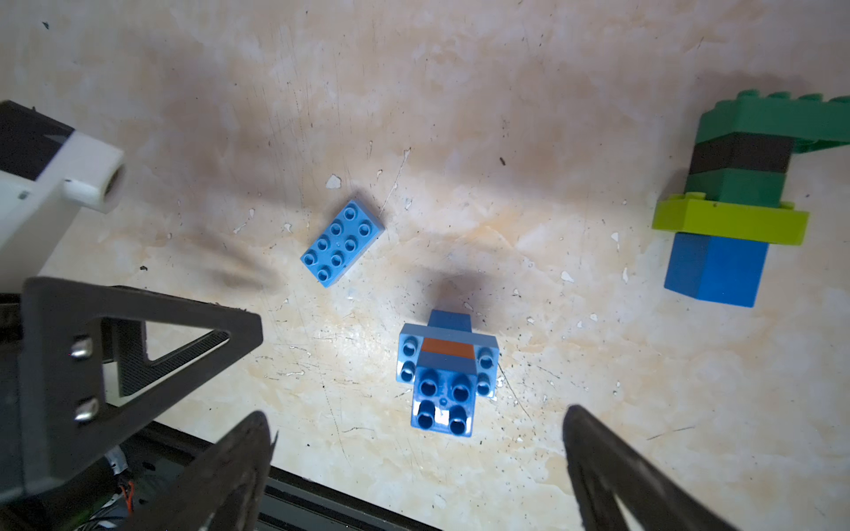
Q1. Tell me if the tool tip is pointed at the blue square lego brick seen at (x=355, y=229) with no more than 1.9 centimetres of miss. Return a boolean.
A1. False

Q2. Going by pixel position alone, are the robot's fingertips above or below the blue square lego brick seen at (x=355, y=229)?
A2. Below

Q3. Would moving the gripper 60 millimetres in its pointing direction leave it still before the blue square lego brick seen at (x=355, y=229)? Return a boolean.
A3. True

